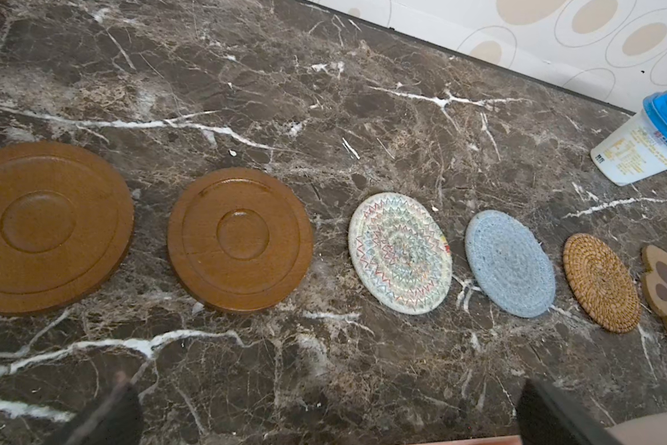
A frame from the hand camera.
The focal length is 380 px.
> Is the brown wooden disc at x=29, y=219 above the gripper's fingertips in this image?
yes
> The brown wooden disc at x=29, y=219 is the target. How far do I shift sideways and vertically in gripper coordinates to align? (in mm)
192 millimetres to the left / 40 millimetres down
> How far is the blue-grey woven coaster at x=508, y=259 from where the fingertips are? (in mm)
347 millimetres
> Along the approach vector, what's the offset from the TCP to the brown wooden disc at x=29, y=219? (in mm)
147 millimetres
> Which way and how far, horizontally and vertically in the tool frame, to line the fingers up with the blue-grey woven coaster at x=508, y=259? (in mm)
182 millimetres to the right / 150 millimetres down
